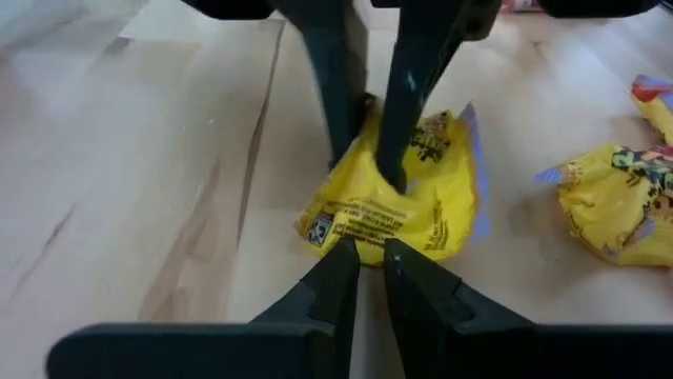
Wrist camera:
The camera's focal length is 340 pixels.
**Question:** Does the spot at pixel x=129, y=296 appear closer to the camera than the spot at pixel x=251, y=115 in this picture?
**Answer:** yes

**Question:** How much farther into the scene does the spot at pixel x=122, y=80 lie than the spot at pixel x=617, y=194? (Unit: mm) Just the number.
**Answer:** 46

**Question:** How far is the spot at pixel x=635, y=281 located from the spot at pixel x=129, y=296? (Unit: mm) Just the number.
**Answer:** 165

**Question:** Camera-to-spot at pixel x=635, y=281 range? (Unit: mm) Just the number.
**Answer:** 119

**Question:** In this photo, does the spot at pixel x=95, y=104 lie less than 200 millimeters from the point the shot was taken from?
**Answer:** yes

**Question:** Determine whether the spot at pixel x=449, y=246 is located at a distance greater than 70 millimeters from the camera.
**Answer:** yes

**Question:** Kindly provide the distance between the spot at pixel x=122, y=80 and the spot at pixel x=449, y=246. (Unit: mm) Just the number.
**Answer:** 162

